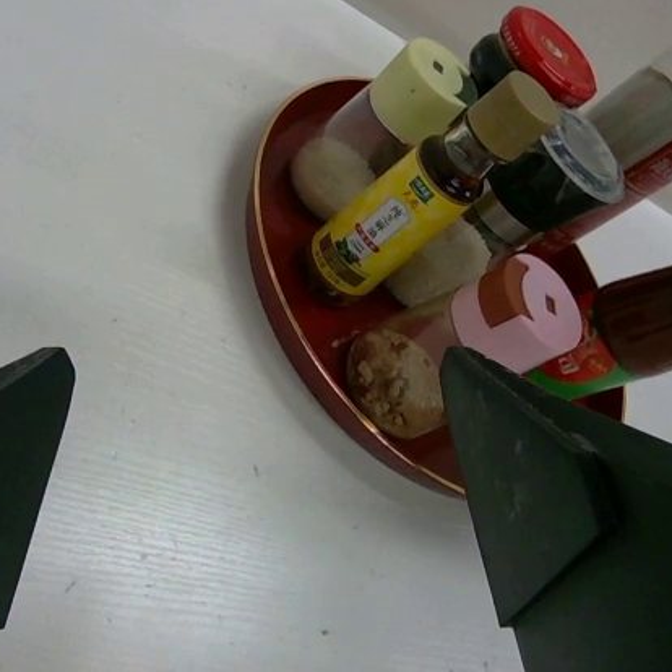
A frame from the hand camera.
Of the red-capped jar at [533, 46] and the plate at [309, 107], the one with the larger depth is the plate.
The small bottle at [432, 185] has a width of 35mm.
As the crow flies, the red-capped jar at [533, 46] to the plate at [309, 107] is 142mm.
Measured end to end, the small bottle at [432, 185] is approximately 148mm.
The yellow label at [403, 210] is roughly 39mm across.
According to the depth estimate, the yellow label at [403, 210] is 292mm from the camera.
